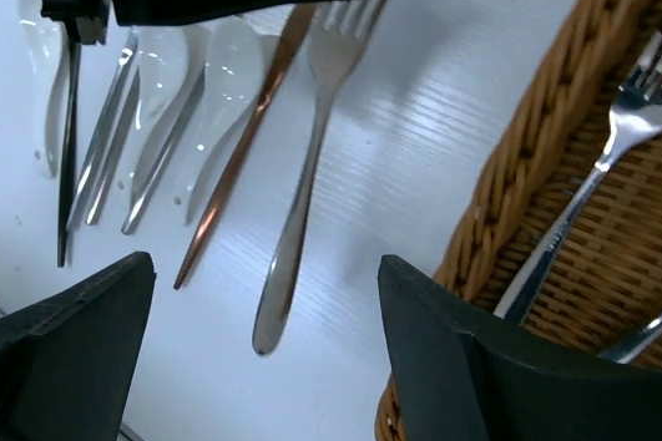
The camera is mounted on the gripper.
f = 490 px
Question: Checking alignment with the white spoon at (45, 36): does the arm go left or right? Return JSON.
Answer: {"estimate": "left"}

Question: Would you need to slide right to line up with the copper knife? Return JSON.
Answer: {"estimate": true}

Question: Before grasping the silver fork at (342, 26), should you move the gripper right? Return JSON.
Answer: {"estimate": true}

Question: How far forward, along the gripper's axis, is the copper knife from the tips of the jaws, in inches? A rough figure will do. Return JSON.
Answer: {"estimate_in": 7}

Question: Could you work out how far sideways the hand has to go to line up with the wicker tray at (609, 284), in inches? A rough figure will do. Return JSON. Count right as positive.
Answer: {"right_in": 6}

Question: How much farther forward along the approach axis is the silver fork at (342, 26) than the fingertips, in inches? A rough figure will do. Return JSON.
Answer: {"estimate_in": 6}

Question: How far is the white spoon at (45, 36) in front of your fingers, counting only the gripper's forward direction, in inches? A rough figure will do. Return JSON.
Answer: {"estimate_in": 9}

